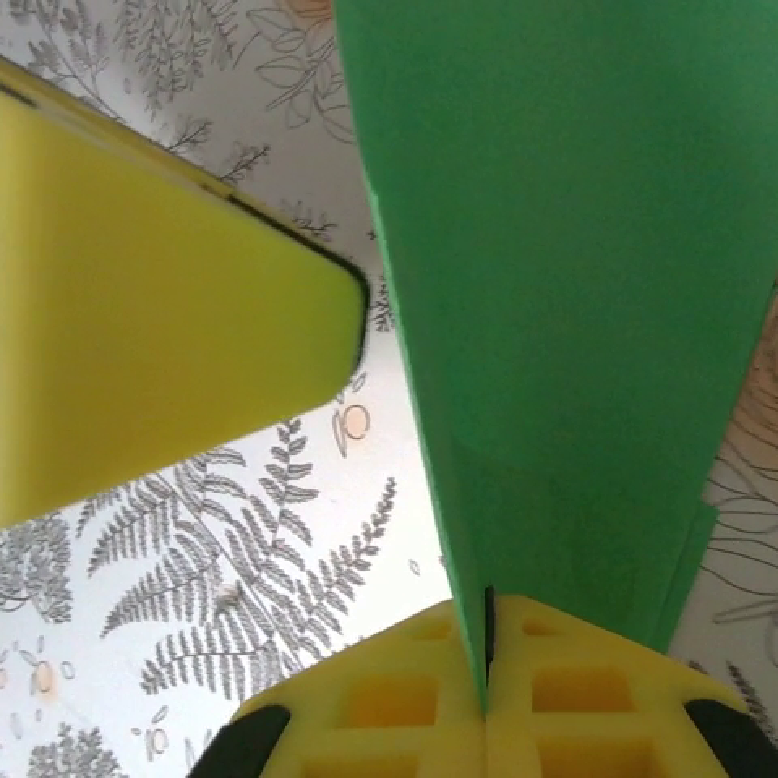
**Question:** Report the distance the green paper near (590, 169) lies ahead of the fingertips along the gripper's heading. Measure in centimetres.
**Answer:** Roughly 4.6 cm.

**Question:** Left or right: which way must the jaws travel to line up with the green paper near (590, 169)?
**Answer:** It's right for the green paper near (590, 169).

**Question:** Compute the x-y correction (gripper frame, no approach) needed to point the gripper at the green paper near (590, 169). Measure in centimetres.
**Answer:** Move 1.9 cm right and 6.0 cm up.

